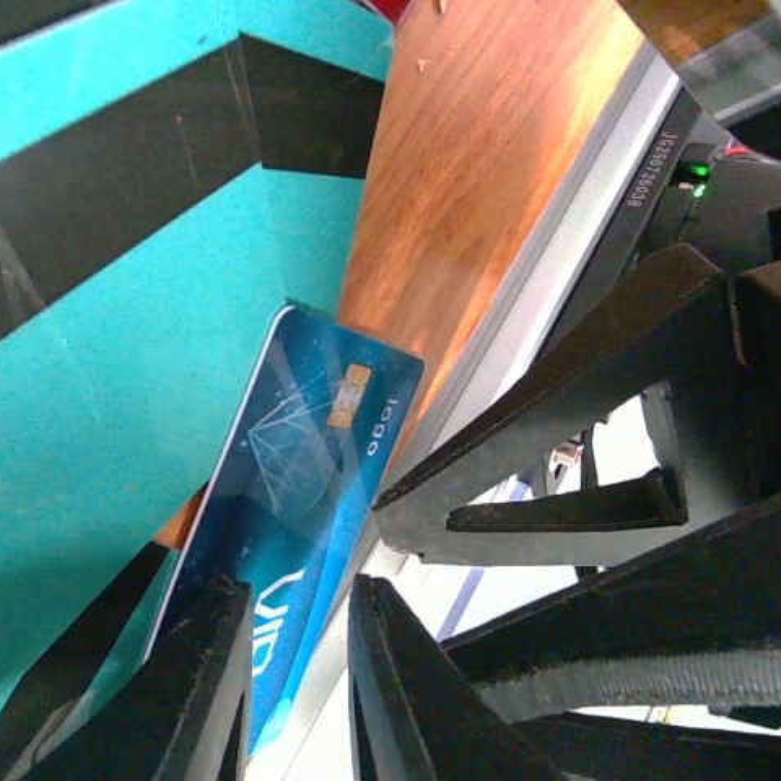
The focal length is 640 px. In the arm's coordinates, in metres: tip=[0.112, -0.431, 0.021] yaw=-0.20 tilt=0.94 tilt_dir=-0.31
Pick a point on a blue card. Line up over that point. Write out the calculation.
Blue card: pixel (318, 427)
Going straight down, the gripper lands at: (242, 575)
Offset right in the picture ≈ 0.018 m
Offset up in the picture ≈ 0.019 m
Picture right, in the arm's axes = (cos(yaw), sin(yaw)) = (cos(-0.20), sin(-0.20)) = (0.980, -0.199)
Picture up, in the arm's axes = (-sin(yaw), cos(yaw)) = (0.199, 0.980)
Move = offset right × picture right + offset up × picture up = 0.018 × (0.980, -0.199) + 0.019 × (0.199, 0.980) = (0.021, 0.015) m
Target = tip + move = (0.112, -0.431) + (0.021, 0.015) = (0.133, -0.416) m
Length of the move = √(0.021² + 0.015²) = 0.026 m
Already lined up (within 0.02 m)? 0.026 ≥ 0.02, so no
